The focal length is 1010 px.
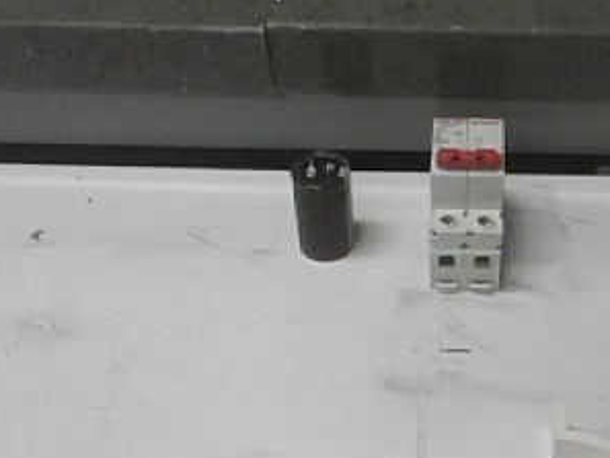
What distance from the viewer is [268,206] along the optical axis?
1.849 feet

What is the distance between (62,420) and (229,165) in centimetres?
19.5

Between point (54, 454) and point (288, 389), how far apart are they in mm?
105

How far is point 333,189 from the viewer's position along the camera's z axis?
19.62 inches

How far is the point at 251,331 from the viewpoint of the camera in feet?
1.627

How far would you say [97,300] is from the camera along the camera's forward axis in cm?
52.0

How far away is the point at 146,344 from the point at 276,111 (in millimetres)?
154

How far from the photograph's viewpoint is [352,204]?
0.559 m

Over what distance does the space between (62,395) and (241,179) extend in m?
0.166

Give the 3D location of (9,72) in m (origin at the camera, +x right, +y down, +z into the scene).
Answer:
(-0.154, -0.081, 0.559)

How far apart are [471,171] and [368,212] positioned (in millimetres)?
96

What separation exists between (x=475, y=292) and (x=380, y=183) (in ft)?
0.321

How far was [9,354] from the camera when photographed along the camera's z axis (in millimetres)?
500

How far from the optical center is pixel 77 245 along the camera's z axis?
0.552 metres

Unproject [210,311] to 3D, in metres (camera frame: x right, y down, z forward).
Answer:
(-0.047, 0.041, 0.509)

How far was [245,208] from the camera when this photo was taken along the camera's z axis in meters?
0.564

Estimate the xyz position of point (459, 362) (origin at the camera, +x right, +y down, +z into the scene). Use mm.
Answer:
(72, 63, 470)

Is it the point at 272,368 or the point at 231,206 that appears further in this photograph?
the point at 231,206

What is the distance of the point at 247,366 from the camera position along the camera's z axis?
48.0cm

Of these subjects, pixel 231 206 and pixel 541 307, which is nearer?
pixel 541 307
